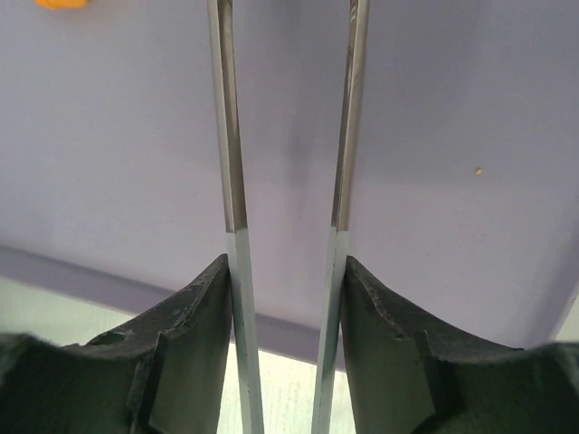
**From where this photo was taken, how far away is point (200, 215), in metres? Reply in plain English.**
Looking through the camera, point (200, 215) is about 0.184 m away.

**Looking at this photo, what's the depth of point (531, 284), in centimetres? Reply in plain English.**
From where the picture was taken, point (531, 284) is about 18.1 cm away.

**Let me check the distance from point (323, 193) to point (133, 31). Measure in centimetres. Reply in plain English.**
Straight-line distance, point (323, 193) to point (133, 31): 10.6 cm.

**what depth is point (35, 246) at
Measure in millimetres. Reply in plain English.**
In camera coordinates, point (35, 246) has a depth of 195 mm.

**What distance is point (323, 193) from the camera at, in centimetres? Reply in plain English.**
The camera sees point (323, 193) at a depth of 17.6 cm.

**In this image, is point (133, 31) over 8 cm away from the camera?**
yes

